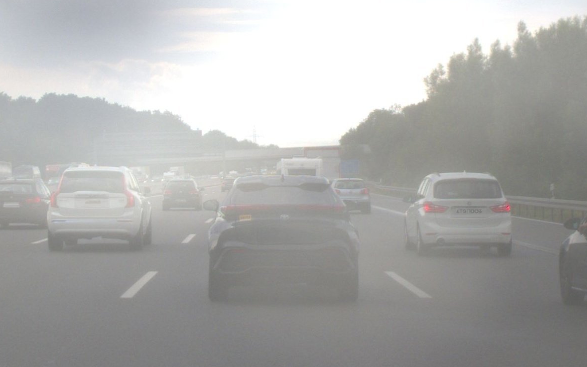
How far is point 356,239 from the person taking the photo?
1877 cm

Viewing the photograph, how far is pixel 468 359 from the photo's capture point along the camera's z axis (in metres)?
13.8

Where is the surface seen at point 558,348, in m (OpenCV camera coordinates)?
(2.48, 1.53, 16.01)

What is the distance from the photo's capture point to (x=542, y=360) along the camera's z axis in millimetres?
13863

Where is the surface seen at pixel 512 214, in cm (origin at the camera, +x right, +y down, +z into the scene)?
(400, 56, 3122)

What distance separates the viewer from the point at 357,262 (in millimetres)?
18810

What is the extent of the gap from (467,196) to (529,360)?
17.4 meters

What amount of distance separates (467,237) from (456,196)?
76cm

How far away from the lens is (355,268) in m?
18.8

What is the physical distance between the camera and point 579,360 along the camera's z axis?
13885mm

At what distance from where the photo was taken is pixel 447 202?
103ft

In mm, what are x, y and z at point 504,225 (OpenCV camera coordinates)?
(3841, 763, 31173)

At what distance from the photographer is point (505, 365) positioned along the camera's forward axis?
13.5 m

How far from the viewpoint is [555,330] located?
16666 millimetres
